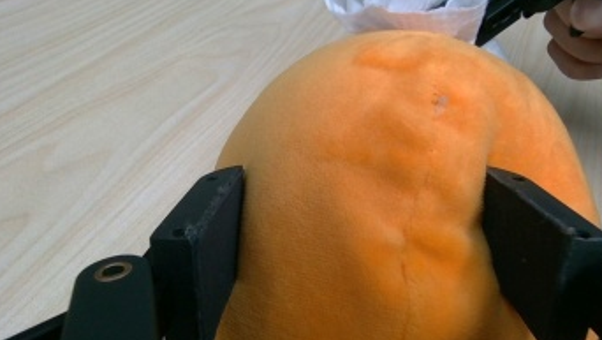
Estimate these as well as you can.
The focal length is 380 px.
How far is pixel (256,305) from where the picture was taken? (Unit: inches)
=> 3.4 inches
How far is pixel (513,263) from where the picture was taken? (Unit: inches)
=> 2.9 inches
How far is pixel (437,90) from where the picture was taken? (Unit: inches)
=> 3.5 inches
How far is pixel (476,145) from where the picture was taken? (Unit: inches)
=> 3.3 inches
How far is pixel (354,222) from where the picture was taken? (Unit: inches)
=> 3.2 inches
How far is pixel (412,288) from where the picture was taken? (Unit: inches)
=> 3.0 inches
